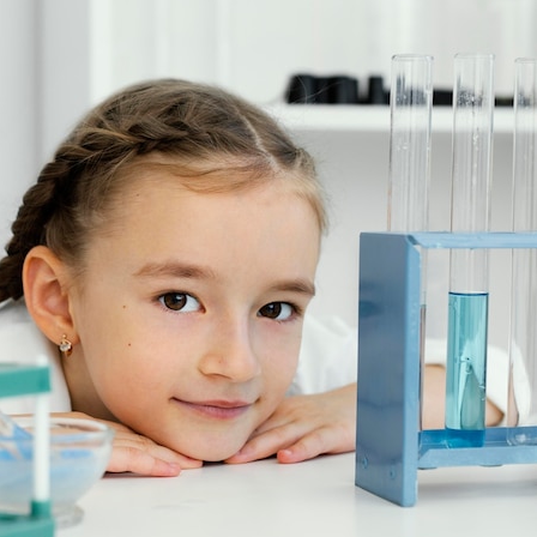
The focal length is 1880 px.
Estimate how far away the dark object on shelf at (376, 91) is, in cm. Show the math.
Endpoints: (377, 75), (377, 105)
True span ≈ 2.1 cm
Span in the image = 105 - 75 = 30 px
Distance from the camera = focal length * true span / span in the image = 1880 * 2.1 / 30 = 131.6 cm
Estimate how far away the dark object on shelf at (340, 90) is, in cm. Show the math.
Endpoints: (326, 90), (358, 90)
True span ≈ 2.2 cm
Span in the image = 358 - 326 = 32 px
Distance from the camera = focal length * true span / span in the image = 1880 * 2.2 / 32 = 129.2 cm
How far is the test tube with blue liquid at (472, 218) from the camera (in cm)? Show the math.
Endpoints: (475, 53), (465, 429)
True span ≈ 15.3 cm
Span in the image = sqrt((475 - 465)^2 + (429 - 53)^2) = 376 px
Distance from the camera = focal length * true span / span in the image = 1880 * 15.3 / 376 = 76.5 cm
